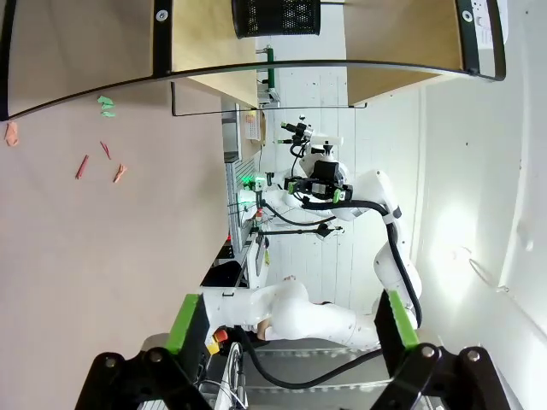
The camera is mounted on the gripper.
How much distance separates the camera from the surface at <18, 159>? Estimated at 19.8 centimeters.
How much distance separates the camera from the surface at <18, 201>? Estimated at 20.1 centimeters.
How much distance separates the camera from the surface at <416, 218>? Estimated at 356.1 centimeters.
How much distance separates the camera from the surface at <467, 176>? Estimated at 257.3 centimeters.
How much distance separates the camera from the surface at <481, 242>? Estimated at 239.2 centimeters.
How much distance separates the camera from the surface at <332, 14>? Estimated at 296.6 centimeters.
